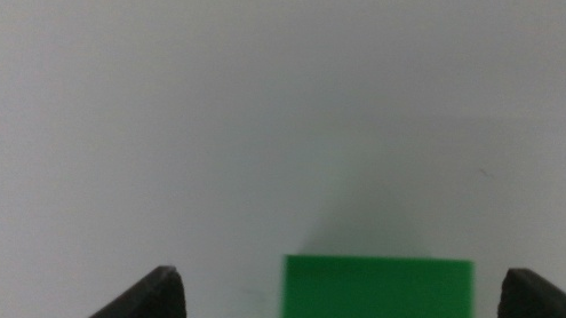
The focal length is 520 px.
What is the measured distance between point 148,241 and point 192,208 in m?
0.021

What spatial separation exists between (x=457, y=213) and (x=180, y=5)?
0.136m

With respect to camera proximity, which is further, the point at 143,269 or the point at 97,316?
the point at 143,269

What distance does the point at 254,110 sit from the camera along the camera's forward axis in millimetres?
208

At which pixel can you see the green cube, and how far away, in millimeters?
[377,312], 143 millimeters

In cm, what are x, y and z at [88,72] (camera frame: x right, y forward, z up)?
(-7.5, 20.6, 3.3)

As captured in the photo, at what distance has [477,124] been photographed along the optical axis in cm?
20.3

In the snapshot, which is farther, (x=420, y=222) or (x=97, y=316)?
(x=420, y=222)

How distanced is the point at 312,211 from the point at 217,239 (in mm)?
38

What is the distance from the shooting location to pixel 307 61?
210 mm

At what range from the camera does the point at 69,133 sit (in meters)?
0.203

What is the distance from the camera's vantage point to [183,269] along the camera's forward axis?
0.199 meters

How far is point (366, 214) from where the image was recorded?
19.9cm

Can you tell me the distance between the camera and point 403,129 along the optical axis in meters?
0.204

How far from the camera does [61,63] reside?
20.7cm

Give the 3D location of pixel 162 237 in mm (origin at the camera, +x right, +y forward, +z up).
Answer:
(-46, 200, -30)

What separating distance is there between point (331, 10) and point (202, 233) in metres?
0.103
